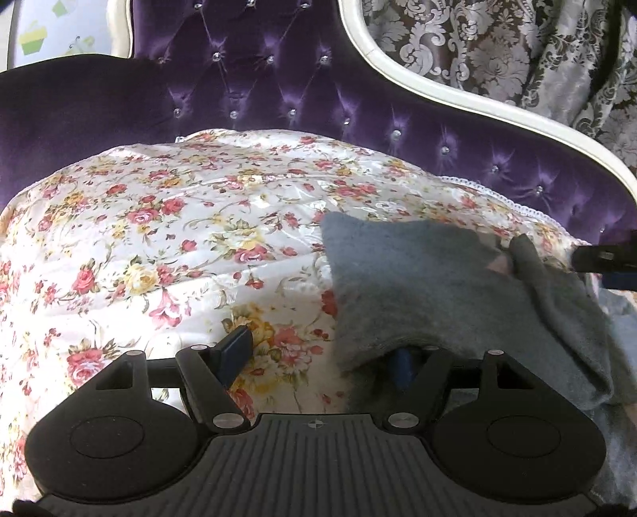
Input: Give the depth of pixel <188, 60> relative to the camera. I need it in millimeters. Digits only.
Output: 395
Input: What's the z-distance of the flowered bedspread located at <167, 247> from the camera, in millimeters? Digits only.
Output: 193
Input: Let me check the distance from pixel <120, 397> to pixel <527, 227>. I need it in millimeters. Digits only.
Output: 458
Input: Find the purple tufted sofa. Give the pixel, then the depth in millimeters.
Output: <278, 92>, 461 mm
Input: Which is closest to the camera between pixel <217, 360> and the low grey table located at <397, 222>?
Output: Not in frame.
